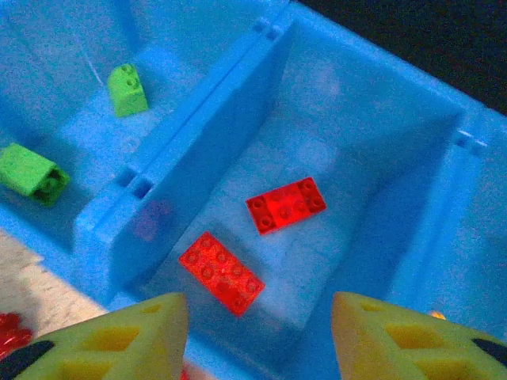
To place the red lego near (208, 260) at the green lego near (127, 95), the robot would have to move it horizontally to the left in the image.
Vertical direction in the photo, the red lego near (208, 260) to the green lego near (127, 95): up.
